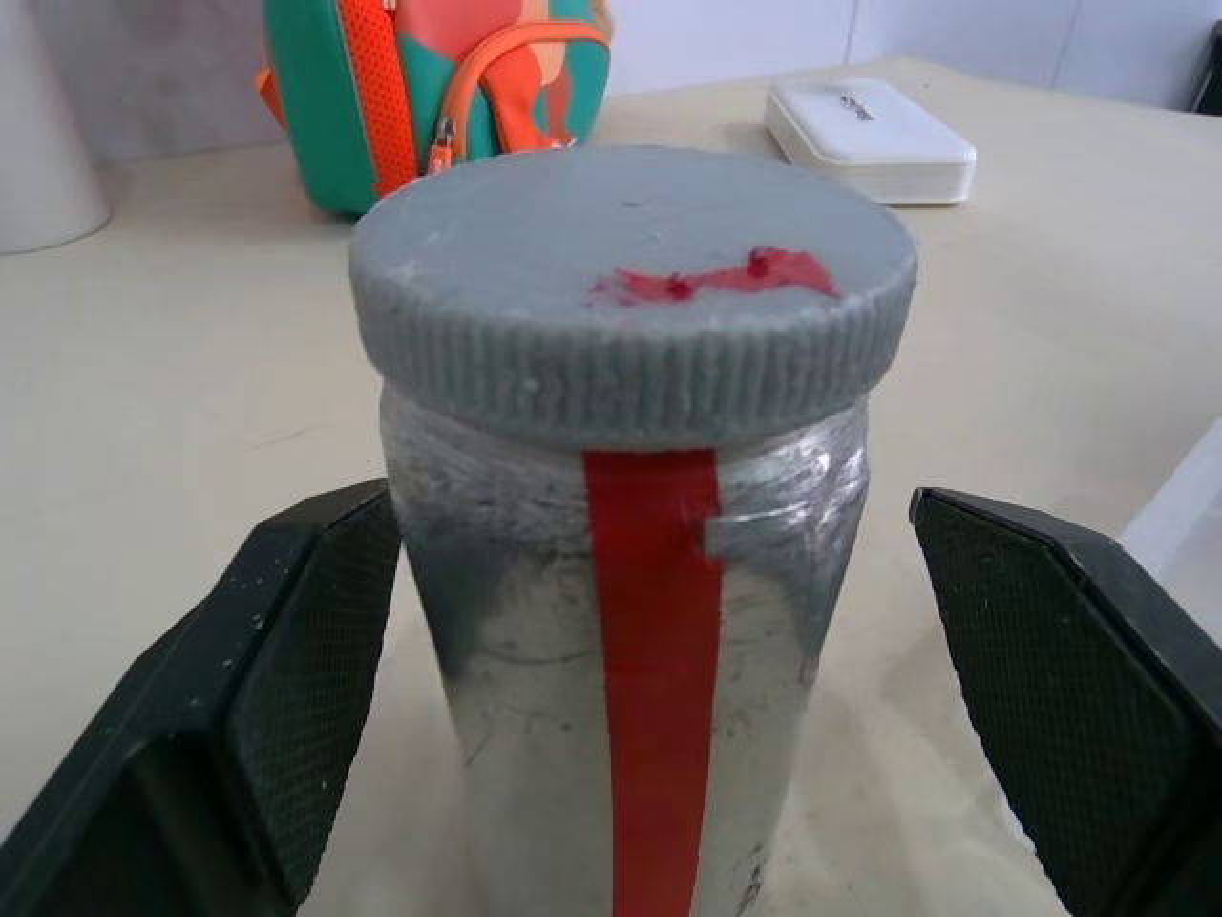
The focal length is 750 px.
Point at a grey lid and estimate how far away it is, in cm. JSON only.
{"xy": [493, 319], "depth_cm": 5.3}
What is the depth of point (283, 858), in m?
0.063
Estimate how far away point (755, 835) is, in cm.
9.1
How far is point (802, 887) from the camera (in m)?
0.119
